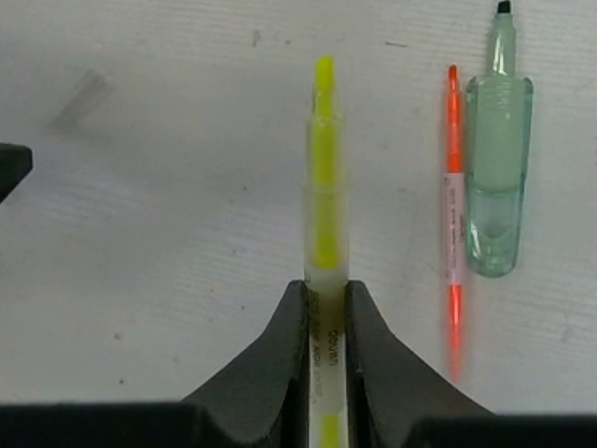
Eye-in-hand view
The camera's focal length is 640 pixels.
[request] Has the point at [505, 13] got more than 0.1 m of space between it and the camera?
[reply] yes
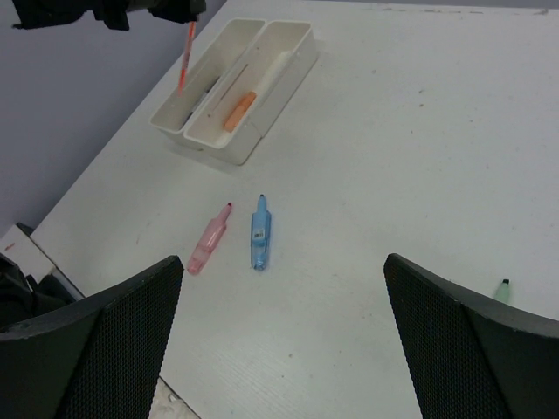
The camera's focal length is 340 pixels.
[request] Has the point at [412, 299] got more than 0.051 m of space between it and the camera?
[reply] yes
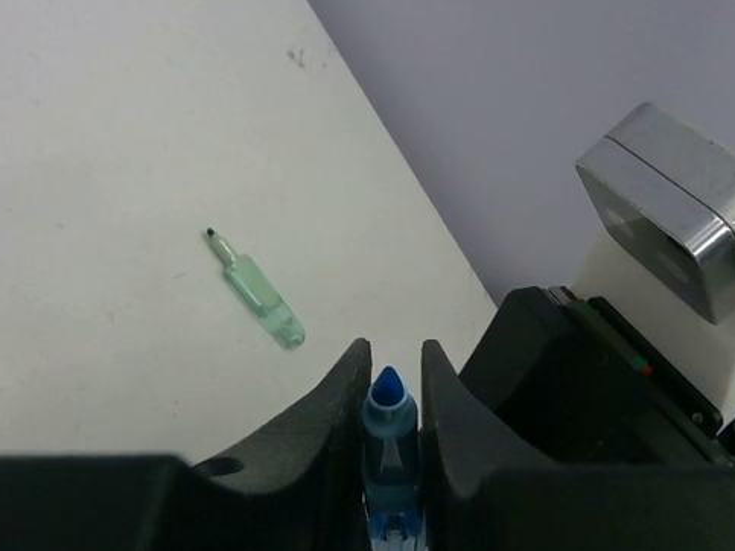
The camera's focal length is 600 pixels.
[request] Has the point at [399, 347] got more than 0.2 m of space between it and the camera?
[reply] yes
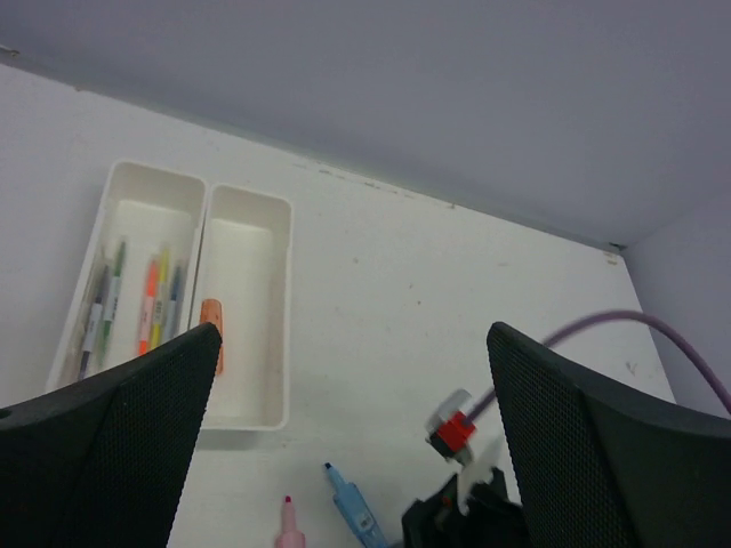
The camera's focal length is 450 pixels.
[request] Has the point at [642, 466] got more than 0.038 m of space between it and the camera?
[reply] yes
